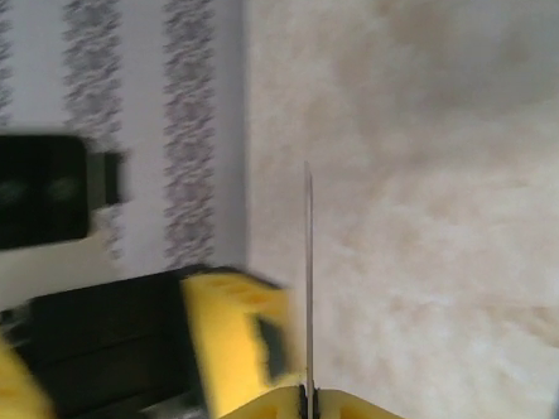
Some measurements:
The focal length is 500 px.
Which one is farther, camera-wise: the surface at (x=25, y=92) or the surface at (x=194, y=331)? The surface at (x=25, y=92) lies farther out.
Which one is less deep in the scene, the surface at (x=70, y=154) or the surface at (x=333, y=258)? The surface at (x=70, y=154), it seems.
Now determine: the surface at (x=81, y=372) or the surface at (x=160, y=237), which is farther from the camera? I think the surface at (x=160, y=237).
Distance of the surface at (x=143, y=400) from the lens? Approximately 194 millimeters.
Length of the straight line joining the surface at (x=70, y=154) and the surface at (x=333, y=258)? Roughly 313 millimeters in a straight line.
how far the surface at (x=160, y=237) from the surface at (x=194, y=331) Just about 557 millimeters.
